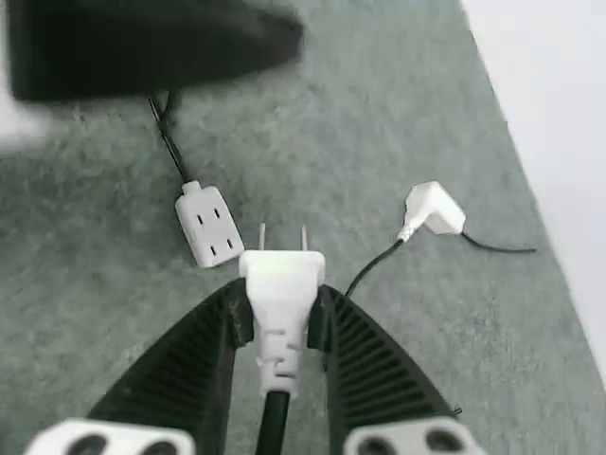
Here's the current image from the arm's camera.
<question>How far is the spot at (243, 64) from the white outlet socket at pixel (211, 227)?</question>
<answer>193 mm</answer>
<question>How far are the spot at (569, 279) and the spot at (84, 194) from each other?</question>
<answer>463 mm</answer>
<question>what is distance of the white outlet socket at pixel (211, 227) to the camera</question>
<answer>276 mm</answer>
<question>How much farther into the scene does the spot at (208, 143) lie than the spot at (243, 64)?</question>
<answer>211 mm</answer>
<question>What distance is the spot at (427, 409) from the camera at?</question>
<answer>84 mm</answer>
